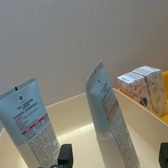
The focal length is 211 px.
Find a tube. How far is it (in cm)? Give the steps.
Location: (30, 123)
Edges: (10, 138), (49, 118)
Span in the image = √((49 − 10)² + (138 − 118)²) = 44 px
Actual span ≈ 6.0 cm
Depth = focal length × actual span ÷ span in the image = 211 × 6.0 ÷ 44 = 28.8 cm
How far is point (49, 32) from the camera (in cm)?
42.1
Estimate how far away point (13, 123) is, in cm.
25.2
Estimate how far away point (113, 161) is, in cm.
25.9
